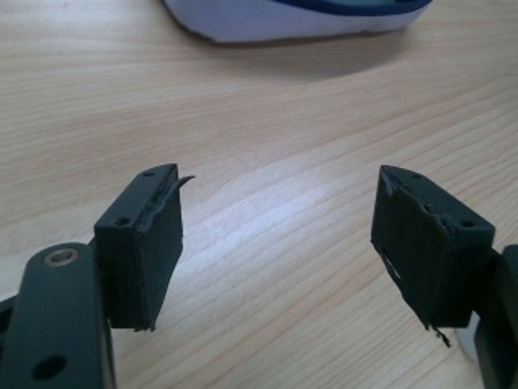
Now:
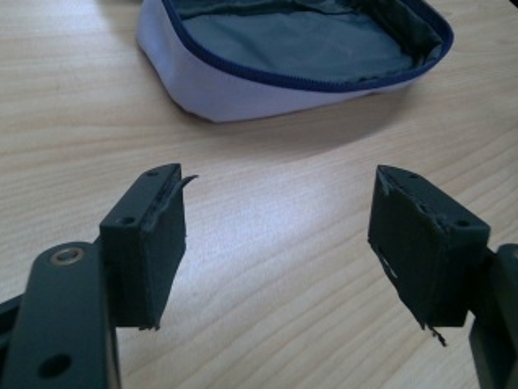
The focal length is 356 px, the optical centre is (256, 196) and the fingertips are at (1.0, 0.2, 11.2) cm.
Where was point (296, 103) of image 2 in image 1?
[298, 26]
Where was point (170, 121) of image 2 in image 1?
[174, 42]
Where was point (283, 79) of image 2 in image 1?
out of view
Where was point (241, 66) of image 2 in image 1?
out of view
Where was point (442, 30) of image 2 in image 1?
out of view
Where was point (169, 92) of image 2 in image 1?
[173, 13]
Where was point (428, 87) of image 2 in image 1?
[422, 35]
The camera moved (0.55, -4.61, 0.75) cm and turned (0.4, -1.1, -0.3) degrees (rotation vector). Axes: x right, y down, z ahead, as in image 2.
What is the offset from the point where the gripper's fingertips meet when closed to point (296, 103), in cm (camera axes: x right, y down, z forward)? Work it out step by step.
In image 1: (298, 26)
Lens distortion: small
Corrected for the turn = (298, 26) rotated by (-0.4, 1.1, 0.3) degrees = (306, 29)
Disparity in y = 29 - 103 = -74 px
Pixels from centre = 29 - 196 = -167 px
Depth = (focal length * move down - pixels from centre * move ahead) / disparity = (356 * (-4.61) - (-167) * 0.75) / (-74) = (-1641.16 - (-125.25)) / (-74) = -1515.91 / (-74) = 20.5 cm
Right of the camera = (x - centre x) * depth / focal length = (296 - 256) * 20.5 / 356 = 2.3 cm
Down from the camera = (y - centre y) * depth / focal length = (103 - 196) * 20.5 / 356 = -5.4 cm
From the fingertips = (right, down, depth) - fingertips = (2.3, -5.4, 20.5) - (1.0, 0.2, 11.2) = (1.3, -5.6, 9.3) cm
Is that point where the fingertips would close? no
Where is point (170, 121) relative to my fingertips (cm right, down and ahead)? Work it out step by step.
In image 1: (174, 42)
Lens distortion: small
Corrected for the turn = (174, 42) rotated by (-0.4, 1.1, 0.3) degrees = (182, 45)
Disparity in y = 45 - 121 = -76 px
Pixels from centre = 45 - 196 = -151 px
Depth = (focal length * move down - pixels from centre * move ahead) / disparity = (356 * (-4.61) - (-151) * 0.75) / (-76) = (-1641.16 - (-113.25)) / (-76) = -1527.91 / (-76) = 20.1 cm
Right of the camera = (x - centre x) * depth / focal length = (170 - 256) * 20.1 / 356 = -4.9 cm
Down from the camera = (y - centre y) * depth / focal length = (121 - 196) * 20.1 / 356 = -4.2 cm
From the fingertips = (right, down, depth) - fingertips = (-4.9, -4.2, 20.1) - (1.0, 0.2, 11.2) = (-5.9, -4.4, 8.9) cm
Is that point where the fingertips would close? no
